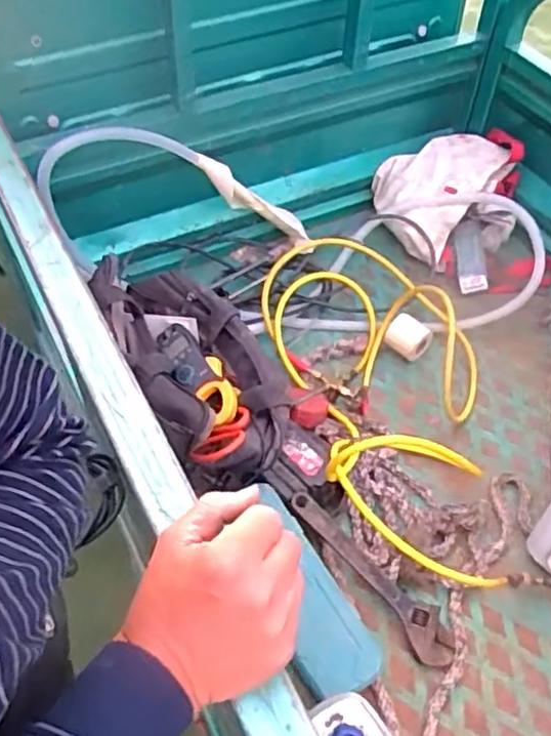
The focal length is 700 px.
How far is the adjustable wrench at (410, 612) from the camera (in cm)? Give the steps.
Edge pixels: (303, 492), (449, 664)
Real size across the line of sight ≈ 30.6 cm
Size in pixels = √((449 - 303)² + (664 - 492)²) = 226 px
Depth = focal length · real size / size in pixels = 700 · 30.6 / 226 = 94.8 cm
